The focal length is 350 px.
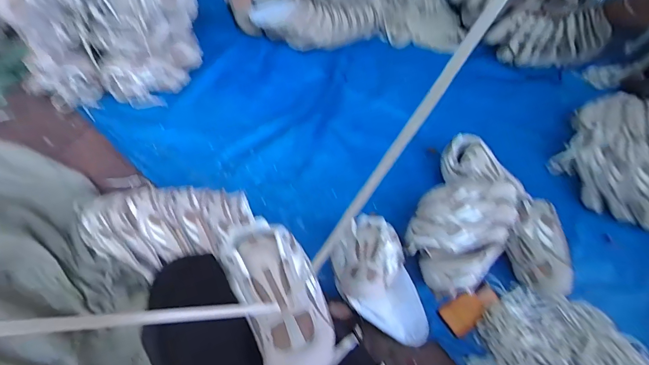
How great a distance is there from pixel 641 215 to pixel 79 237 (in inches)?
59.06

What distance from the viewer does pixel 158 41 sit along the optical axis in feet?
3.358

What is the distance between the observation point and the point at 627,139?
3.632 ft

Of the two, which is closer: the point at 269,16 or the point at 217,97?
the point at 217,97

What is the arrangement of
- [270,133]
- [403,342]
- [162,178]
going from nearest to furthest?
[403,342]
[162,178]
[270,133]

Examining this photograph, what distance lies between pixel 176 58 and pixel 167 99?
13.6 cm

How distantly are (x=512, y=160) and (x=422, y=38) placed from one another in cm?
60.0

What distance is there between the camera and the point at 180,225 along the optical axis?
0.769 m

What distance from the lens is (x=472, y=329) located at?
2.877ft

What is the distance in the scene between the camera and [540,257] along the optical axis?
2.952ft

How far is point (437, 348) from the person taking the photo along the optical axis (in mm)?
856

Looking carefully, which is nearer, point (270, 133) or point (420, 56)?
point (270, 133)

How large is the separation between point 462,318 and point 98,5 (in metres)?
1.210

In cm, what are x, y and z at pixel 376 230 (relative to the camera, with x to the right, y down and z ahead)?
(12.5, 12.0, 88.8)

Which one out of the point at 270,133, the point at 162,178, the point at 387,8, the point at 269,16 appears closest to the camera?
the point at 162,178

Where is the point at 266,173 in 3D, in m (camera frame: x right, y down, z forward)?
(-0.176, -0.026, 1.047)

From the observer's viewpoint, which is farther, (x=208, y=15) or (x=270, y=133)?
(x=208, y=15)

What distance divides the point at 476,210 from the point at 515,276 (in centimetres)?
23.1

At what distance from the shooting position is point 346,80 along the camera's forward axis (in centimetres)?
130.8

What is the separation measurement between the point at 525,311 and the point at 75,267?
3.581ft

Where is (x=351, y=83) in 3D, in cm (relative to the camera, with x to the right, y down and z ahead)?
(9.5, -36.1, 130.0)

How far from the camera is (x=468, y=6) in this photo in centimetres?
146.0

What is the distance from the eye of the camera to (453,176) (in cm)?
107.0
